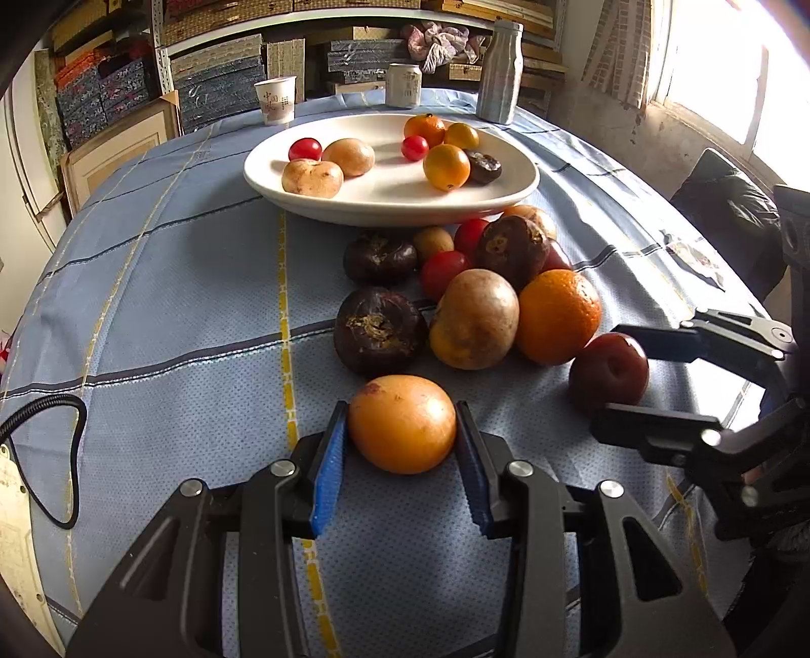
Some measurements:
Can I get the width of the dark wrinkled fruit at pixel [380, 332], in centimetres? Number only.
4.1

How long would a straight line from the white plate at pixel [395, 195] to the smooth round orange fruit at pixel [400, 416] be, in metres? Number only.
0.184

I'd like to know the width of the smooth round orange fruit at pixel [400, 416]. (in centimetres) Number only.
3.8

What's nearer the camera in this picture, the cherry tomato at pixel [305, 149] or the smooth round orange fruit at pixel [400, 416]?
smooth round orange fruit

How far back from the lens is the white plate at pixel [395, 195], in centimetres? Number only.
22.5

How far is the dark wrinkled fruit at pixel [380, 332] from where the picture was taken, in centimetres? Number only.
13.8

